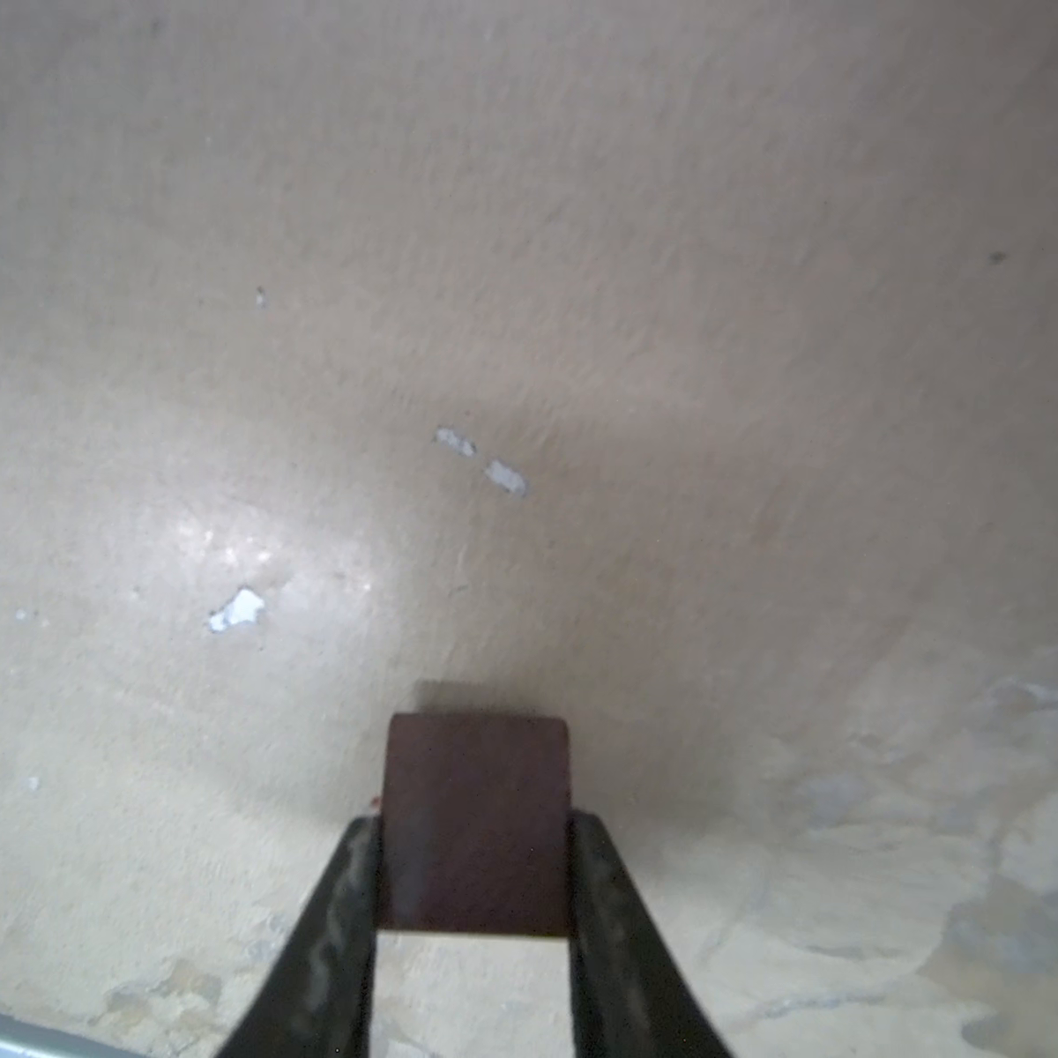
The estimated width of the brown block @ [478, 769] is 28 mm.
